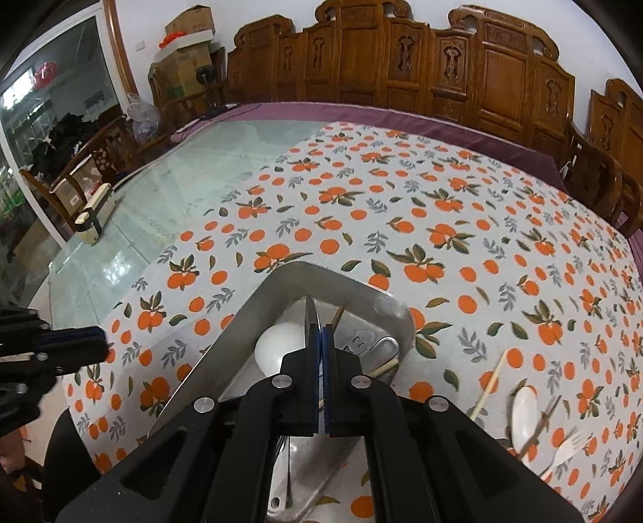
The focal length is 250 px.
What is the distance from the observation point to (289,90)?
1180 millimetres

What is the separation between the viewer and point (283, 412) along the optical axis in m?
0.068

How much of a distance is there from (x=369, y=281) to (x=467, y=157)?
1.247 feet

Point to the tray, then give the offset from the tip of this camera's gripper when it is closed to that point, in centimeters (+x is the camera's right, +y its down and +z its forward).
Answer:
(249, 322), offset (-5.9, 0.5, 6.6)

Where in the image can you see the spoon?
[311, 322]

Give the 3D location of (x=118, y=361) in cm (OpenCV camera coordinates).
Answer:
(-24.7, 10.9, 21.4)

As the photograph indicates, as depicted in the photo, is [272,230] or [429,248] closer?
[429,248]

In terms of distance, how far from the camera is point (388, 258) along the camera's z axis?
10.42 inches

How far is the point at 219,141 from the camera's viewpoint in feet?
1.975

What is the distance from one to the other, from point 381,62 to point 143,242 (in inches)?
48.08

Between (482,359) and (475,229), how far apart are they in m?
0.175

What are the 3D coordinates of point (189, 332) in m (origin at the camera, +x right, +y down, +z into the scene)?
(-0.139, 0.065, 0.233)

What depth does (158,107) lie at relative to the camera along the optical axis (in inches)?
47.78

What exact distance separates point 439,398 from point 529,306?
0.235m

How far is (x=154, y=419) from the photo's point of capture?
173 millimetres

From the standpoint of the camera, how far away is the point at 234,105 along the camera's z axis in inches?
53.63

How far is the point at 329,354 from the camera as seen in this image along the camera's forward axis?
96 millimetres

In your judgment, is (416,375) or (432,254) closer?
(416,375)

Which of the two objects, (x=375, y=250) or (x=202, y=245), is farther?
(x=202, y=245)
